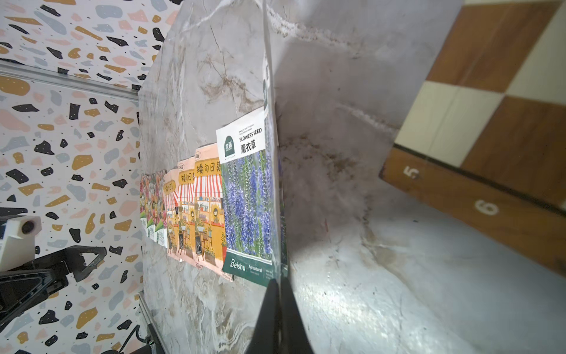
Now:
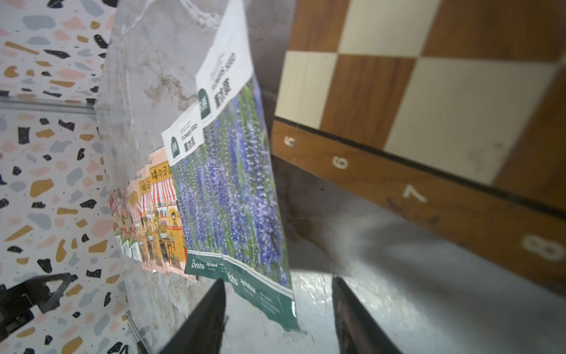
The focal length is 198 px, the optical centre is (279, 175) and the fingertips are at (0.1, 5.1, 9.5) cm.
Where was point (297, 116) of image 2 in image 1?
[427, 149]
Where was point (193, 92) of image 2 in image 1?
[260, 97]
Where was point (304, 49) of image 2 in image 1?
[452, 83]
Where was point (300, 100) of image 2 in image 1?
[437, 133]
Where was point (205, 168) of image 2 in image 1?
[264, 173]
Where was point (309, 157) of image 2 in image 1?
[439, 193]
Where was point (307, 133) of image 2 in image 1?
[441, 169]
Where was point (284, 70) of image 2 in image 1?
[417, 99]
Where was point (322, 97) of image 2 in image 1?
[471, 135]
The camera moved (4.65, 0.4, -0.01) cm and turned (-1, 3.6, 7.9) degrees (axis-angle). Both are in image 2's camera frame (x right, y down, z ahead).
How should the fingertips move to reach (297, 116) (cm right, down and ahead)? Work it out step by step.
Match in image 1: (427, 149)
Lens distortion: small
Without the rotation = (427, 149) rotated by (1, -3.6, -7.9) degrees = (404, 128)
Shift in x = 404 − 297 = 107 px
Pixels from centre = 404 − 279 = 125 px
Depth = (focal length × move right − pixels from centre × move ahead) / shift = (198 × 4.65 − 125 × (-0.01)) / 107 = (920.7 − (-1.25)) / 107 = 921.95 / 107 = 8.6 cm
Right of the camera ≈ 0.8 cm
Down from the camera ≈ -2.4 cm
Offset = (right, down, depth) − fingertips = (0.8, -2.4, 8.6) − (0.1, 5.1, 9.5) = (0.7, -7.5, -0.9) cm
Between the fingers? no
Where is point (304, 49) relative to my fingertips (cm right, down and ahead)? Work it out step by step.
Match in image 1: (452, 83)
Lens distortion: small
Without the rotation = (452, 83) rotated by (1, -3.6, -7.9) degrees = (419, 62)
Shift in x = 419 − 304 = 115 px
Pixels from centre = 419 − 279 = 140 px
Depth = (focal length × move right − pixels from centre × move ahead) / shift = (198 × 4.65 − 140 × (-0.01)) / 115 = (920.7 − (-1.4)) / 115 = 922.1 / 115 = 8.0 cm
Right of the camera ≈ 1.0 cm
Down from the camera ≈ -4.7 cm
Offset = (right, down, depth) − fingertips = (1.0, -4.7, 8.0) − (0.1, 5.1, 9.5) = (0.9, -9.8, -1.5) cm
Between the fingers? no
